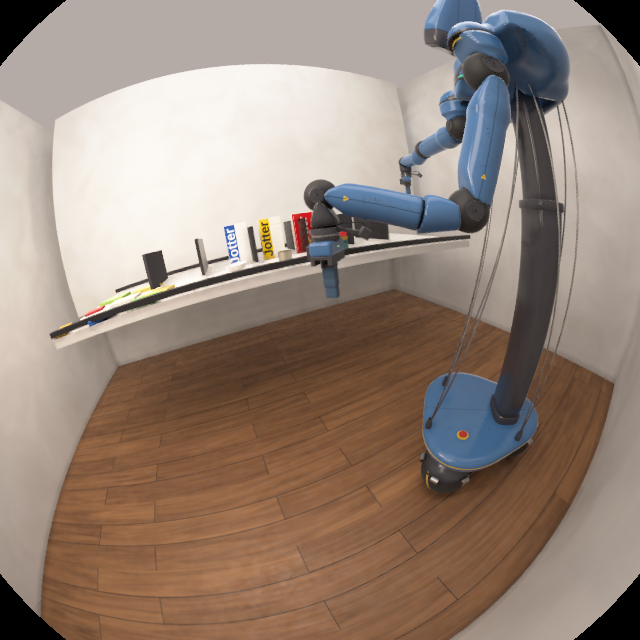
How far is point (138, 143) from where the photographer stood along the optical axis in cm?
111.7

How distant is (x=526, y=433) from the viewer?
64.3 centimetres

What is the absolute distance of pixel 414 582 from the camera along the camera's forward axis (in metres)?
0.44

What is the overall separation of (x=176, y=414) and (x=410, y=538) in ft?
5.12

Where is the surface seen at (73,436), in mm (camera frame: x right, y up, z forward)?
(-1836, -868, 1015)

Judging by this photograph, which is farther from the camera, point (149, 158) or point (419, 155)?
point (149, 158)

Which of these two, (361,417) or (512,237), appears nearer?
(361,417)

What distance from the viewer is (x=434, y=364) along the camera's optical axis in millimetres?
1615

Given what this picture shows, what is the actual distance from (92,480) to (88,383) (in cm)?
104.6

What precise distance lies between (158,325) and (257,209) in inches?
64.38

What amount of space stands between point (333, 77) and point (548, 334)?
290.0 cm

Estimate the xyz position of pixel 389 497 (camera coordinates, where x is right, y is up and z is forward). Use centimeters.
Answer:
(28.8, -73.6, 80.8)

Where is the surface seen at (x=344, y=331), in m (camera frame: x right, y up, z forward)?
(0.230, -0.108, 2.303)

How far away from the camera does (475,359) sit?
1.56 meters

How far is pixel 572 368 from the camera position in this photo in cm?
113.7

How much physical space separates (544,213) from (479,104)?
0.36m

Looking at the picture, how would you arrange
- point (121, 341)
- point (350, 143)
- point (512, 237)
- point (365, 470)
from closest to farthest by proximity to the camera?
1. point (365, 470)
2. point (512, 237)
3. point (350, 143)
4. point (121, 341)

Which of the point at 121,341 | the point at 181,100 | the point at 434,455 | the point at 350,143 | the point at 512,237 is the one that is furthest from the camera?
the point at 121,341

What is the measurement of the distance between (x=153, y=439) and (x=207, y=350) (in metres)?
1.19

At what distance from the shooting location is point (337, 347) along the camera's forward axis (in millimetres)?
2044

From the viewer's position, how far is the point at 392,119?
70.69 inches

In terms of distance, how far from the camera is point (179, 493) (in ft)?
2.81

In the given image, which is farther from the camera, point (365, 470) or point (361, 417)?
point (361, 417)
